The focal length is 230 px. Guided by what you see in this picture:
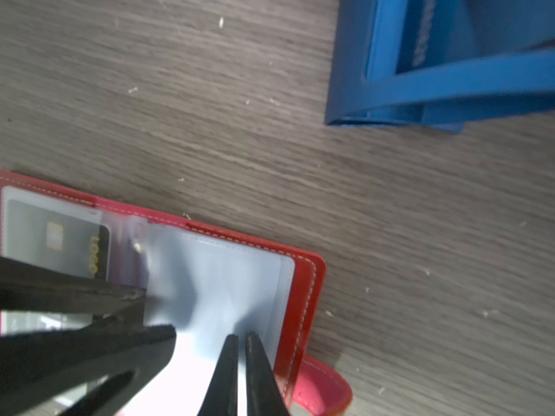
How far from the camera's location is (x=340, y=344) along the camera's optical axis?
98mm

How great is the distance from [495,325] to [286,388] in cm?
7.8

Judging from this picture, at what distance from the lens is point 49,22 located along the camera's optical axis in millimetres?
85

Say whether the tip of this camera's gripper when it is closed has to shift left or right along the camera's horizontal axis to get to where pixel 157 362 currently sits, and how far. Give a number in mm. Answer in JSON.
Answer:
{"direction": "left", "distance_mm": 30}

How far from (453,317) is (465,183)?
1.77 inches

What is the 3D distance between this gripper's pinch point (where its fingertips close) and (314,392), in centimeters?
3.3

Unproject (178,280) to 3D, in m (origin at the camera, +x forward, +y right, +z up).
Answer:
(0.093, -0.042, -0.029)

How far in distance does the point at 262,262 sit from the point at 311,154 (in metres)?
0.042

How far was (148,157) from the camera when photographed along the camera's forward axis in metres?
0.091

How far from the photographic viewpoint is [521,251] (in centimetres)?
8.8

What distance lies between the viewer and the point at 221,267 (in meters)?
0.092

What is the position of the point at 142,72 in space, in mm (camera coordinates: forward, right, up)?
(86, -54, 51)

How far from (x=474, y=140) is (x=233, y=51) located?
3.34 inches

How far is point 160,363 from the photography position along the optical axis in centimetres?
8.3

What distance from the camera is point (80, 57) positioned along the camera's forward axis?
0.284 ft

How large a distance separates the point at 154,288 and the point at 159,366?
27 mm

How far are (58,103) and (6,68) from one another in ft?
0.098

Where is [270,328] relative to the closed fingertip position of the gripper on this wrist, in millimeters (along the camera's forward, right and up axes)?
(1, 11, 6)

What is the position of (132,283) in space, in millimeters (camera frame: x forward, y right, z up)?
(93, -63, -31)

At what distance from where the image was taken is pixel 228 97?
0.282 feet

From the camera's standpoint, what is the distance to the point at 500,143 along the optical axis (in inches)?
3.31
